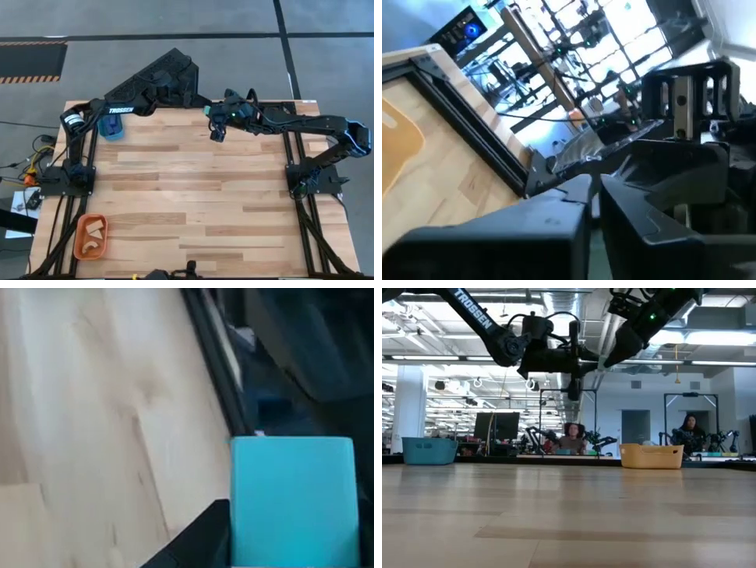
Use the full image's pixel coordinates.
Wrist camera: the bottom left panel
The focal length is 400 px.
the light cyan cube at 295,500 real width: 3.0 centimetres
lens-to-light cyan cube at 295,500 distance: 9.4 centimetres
